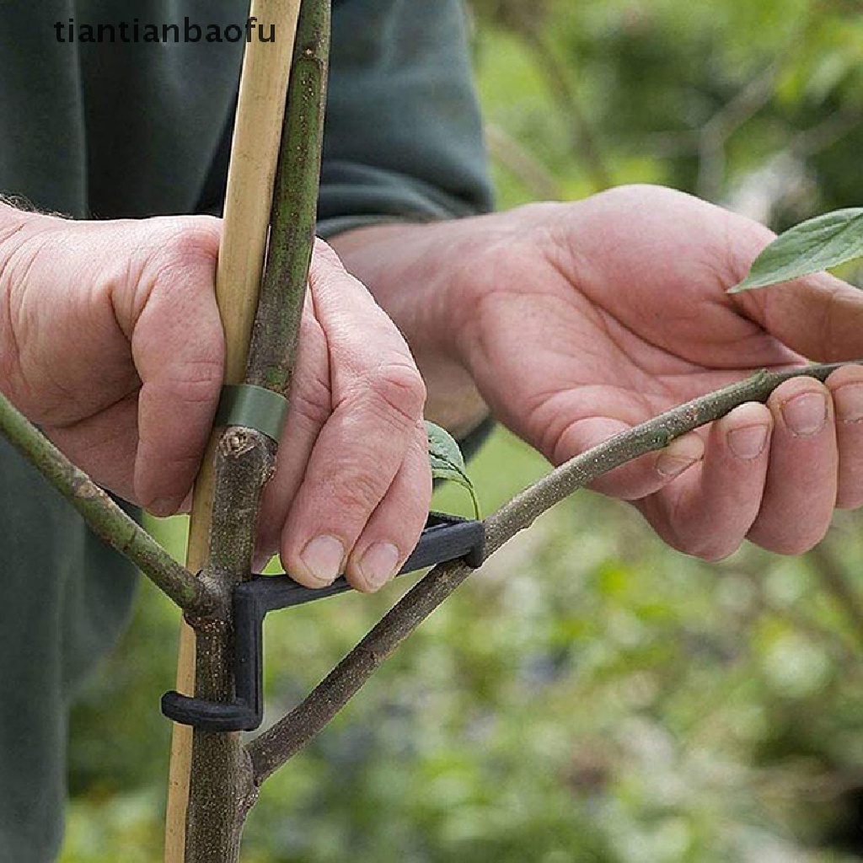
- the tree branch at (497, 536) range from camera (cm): 65.1
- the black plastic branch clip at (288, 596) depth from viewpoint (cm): 58.8
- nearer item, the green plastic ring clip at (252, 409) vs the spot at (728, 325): green plastic ring clip at (252, 409)
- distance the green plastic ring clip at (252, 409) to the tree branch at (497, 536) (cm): 10.0
